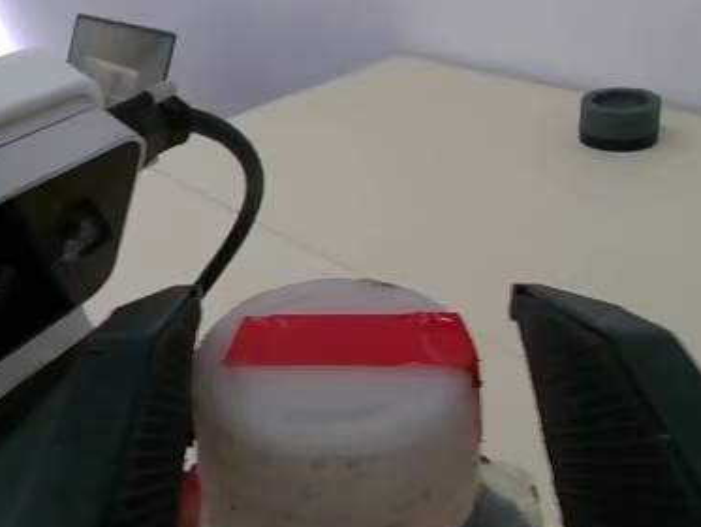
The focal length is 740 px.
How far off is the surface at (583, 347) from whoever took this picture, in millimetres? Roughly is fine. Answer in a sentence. I'd say 84 mm.
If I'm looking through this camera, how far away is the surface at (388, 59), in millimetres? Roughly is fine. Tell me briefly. 889 mm from the camera.
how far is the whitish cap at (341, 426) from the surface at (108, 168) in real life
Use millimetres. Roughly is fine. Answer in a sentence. It's about 62 mm.
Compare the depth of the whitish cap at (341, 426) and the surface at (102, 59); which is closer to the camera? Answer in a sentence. The whitish cap at (341, 426) is nearer the lens.
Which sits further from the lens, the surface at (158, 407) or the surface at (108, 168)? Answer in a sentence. That's the surface at (108, 168).
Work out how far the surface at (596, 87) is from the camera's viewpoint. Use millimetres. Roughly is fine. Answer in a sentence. The camera is 728 mm from the surface at (596, 87).
